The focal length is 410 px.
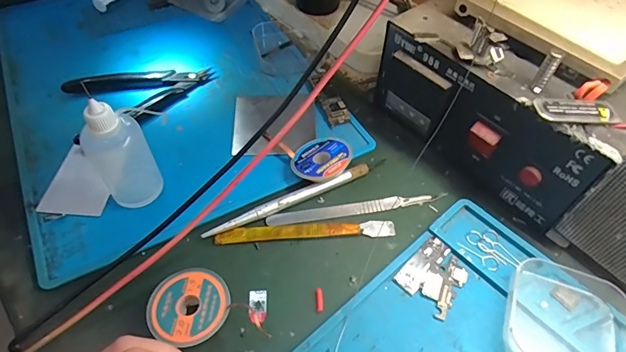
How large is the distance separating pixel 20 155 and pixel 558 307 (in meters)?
0.39

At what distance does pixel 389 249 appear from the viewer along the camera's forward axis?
275mm

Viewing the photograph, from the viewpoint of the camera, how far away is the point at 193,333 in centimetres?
22.9

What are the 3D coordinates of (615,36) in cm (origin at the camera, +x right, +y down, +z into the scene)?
(17.9, -8.3, 24.3)

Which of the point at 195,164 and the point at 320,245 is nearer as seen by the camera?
the point at 320,245

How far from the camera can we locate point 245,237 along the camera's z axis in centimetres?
27.7

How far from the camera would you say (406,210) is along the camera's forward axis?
295 mm

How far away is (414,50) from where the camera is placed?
0.28 m

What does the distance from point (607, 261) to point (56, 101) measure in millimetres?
436

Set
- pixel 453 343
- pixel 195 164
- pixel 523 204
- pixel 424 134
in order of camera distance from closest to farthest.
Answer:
1. pixel 453 343
2. pixel 523 204
3. pixel 424 134
4. pixel 195 164

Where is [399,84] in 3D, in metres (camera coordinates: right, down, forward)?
(0.063, -0.067, 0.298)

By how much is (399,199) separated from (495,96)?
94mm

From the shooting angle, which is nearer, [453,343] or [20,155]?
[453,343]

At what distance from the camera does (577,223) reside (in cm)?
25.7

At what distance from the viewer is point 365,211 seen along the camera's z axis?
29.2 centimetres

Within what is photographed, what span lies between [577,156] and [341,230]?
0.479ft

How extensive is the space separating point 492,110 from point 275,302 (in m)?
0.18

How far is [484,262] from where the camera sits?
26.6 centimetres

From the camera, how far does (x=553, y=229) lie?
0.27 m

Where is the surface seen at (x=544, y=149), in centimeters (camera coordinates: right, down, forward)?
(13.5, -1.6, 23.9)

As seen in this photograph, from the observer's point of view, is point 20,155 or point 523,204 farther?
point 20,155

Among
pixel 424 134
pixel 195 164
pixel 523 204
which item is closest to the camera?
pixel 523 204

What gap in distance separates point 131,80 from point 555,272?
358mm
